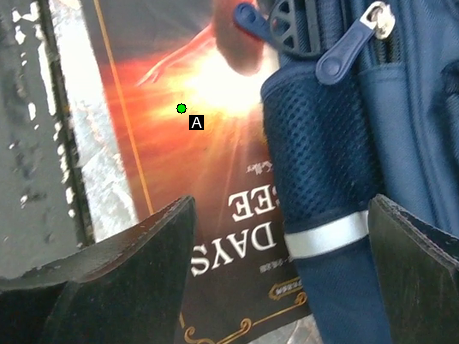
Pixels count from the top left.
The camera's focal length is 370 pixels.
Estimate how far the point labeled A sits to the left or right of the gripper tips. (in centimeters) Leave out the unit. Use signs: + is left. +4.9
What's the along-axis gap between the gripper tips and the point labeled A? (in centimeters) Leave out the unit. 5.1
